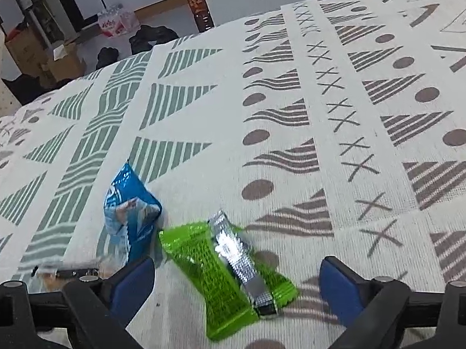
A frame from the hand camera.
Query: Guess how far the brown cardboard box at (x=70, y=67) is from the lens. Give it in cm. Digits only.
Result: 179.3
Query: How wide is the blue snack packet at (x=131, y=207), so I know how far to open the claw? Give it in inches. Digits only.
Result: 1.4
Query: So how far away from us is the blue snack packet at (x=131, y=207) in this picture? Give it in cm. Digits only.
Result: 19.0
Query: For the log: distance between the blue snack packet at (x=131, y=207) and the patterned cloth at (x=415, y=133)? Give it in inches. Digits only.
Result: 6.7
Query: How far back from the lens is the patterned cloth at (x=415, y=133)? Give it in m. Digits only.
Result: 0.187
